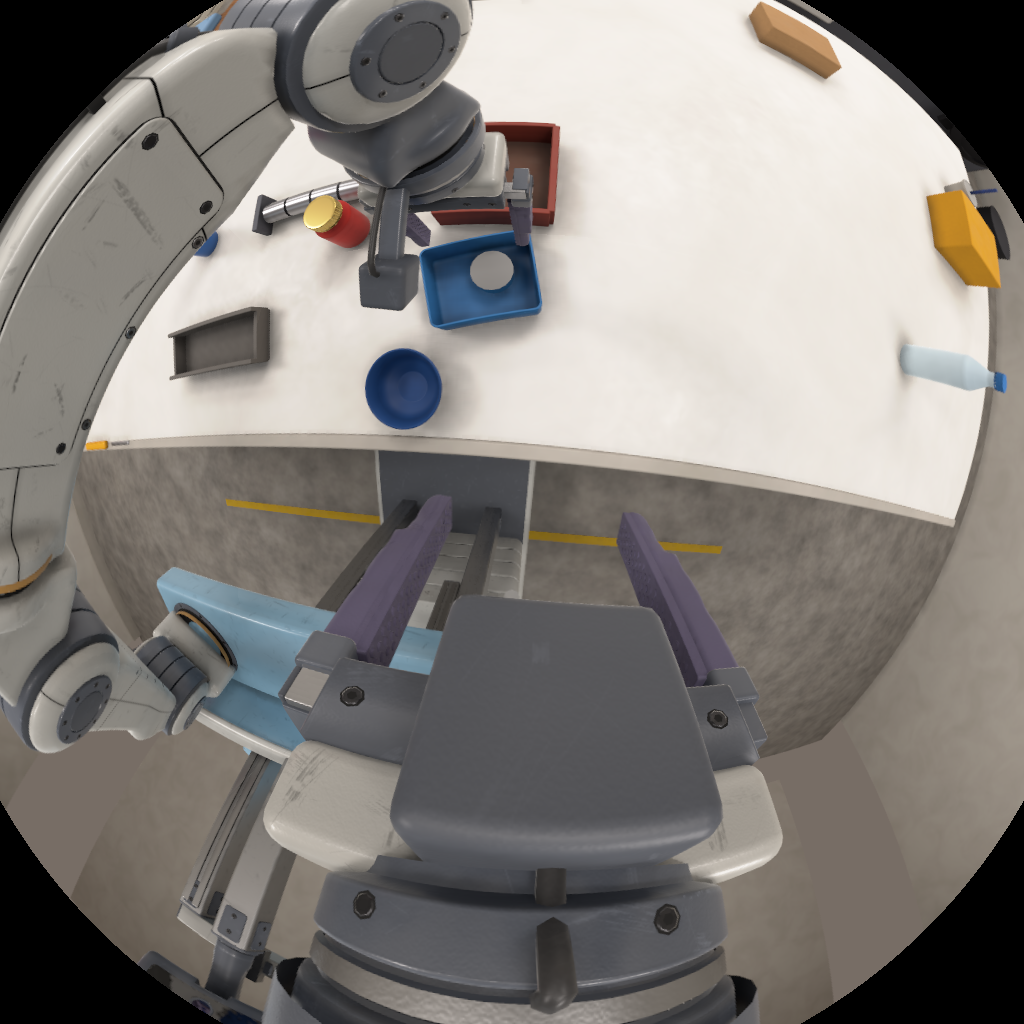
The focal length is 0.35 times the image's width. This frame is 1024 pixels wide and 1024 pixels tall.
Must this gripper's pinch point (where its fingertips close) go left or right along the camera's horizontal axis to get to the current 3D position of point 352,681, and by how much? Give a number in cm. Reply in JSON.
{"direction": "left", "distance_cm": 4.1}

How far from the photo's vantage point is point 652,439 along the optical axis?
1.591 feet

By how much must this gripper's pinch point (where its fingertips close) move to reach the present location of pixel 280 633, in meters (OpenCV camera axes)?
(-0.264, 0.129, 0.145)

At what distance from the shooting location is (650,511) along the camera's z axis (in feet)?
4.62

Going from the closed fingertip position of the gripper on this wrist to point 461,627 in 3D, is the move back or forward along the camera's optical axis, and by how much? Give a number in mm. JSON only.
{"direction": "back", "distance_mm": 125}

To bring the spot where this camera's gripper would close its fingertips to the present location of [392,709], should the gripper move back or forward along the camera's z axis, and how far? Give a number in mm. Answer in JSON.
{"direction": "back", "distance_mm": 116}

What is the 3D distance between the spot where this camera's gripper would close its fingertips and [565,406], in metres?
0.35

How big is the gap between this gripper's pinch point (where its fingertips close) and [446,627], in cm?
12.6

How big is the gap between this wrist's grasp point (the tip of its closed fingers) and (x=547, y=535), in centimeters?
132.4

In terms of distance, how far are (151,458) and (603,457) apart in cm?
272.7

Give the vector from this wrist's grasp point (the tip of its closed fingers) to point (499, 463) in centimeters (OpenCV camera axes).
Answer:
(-5.2, -16.1, 97.1)

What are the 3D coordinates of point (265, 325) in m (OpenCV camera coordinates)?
(-0.403, -0.305, 0.424)

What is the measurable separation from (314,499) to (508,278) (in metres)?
1.47

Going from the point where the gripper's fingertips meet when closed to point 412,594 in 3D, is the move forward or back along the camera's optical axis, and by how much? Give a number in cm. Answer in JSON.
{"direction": "back", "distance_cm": 5.6}

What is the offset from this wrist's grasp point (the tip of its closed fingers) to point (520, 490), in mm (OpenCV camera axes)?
(17, -75, 1005)

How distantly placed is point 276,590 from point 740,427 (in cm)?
228.3

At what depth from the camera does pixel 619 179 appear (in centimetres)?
32.4

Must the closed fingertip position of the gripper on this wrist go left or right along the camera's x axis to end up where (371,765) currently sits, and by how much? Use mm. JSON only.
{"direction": "left", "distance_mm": 33}

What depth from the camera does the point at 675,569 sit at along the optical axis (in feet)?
0.39

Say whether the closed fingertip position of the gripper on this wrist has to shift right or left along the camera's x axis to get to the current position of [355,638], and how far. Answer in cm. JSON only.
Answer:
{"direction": "left", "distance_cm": 5.0}
